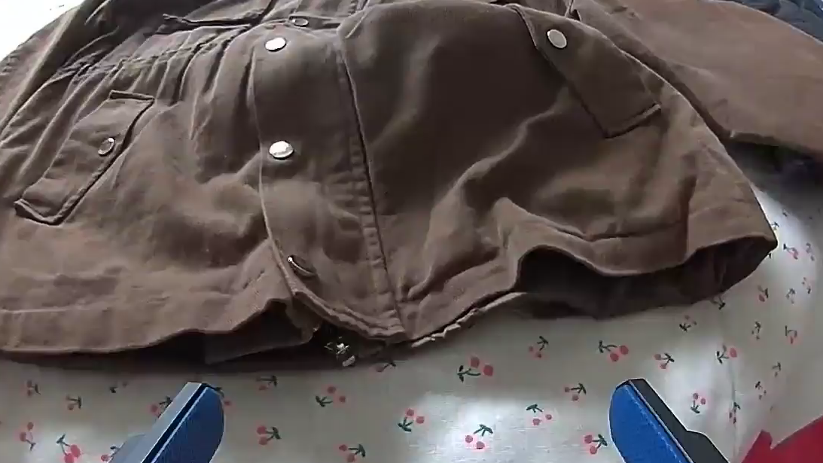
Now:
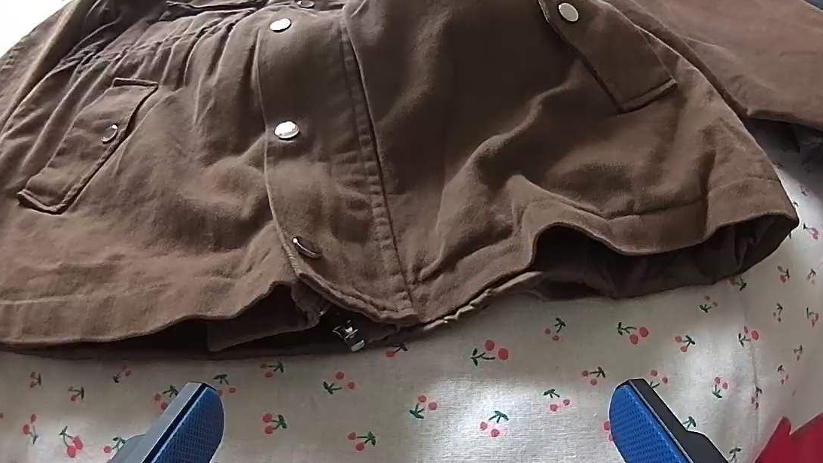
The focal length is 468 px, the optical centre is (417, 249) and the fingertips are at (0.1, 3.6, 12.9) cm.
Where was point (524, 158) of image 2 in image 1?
[511, 182]
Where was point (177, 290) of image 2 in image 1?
[175, 305]
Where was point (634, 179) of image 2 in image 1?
[617, 203]
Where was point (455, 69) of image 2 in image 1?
[446, 93]
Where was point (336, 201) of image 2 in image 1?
[329, 220]
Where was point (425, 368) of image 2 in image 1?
[413, 383]
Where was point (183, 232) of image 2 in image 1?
[180, 247]
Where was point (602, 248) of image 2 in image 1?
[584, 270]
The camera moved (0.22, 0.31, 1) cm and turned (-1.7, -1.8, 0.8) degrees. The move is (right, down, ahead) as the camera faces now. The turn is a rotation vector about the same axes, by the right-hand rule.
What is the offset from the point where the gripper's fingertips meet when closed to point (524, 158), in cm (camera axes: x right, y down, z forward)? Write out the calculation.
Match in image 1: (511, 182)
Lens distortion: small
With the camera's turn undone = (511, 182) rotated by (1.7, 1.8, -0.8) degrees = (526, 166)
Disparity in y = 166 - 158 = 8 px, too small to triangulate
Estimated depth ≈ 25.8 cm
Right of the camera ≈ 6.1 cm
Down from the camera ≈ -5.2 cm
Offset = (right, down, depth) - fingertips = (6.1, -5.2, 25.8) - (0.1, 3.6, 12.9) = (6.0, -8.8, 12.9) cm
Between the fingers? no
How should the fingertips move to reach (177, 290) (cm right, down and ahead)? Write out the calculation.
Match in image 1: (175, 305)
Lens distortion: too large to triangulate
Estimated depth ≈ 20.4 cm
Right of the camera ≈ -11.6 cm
Down from the camera ≈ 2.0 cm
Offset = (right, down, depth) - fingertips = (-11.6, 2.0, 20.4) - (0.1, 3.6, 12.9) = (-11.7, -1.6, 7.5) cm
Between the fingers? no
